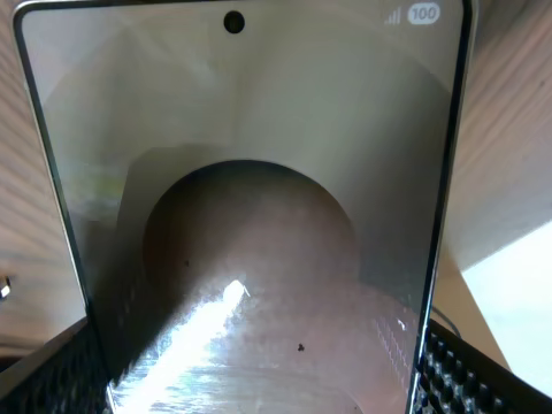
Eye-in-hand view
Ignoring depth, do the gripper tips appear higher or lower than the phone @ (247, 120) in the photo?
lower
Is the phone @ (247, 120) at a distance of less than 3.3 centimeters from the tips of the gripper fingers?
no
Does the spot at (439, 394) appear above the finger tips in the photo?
no
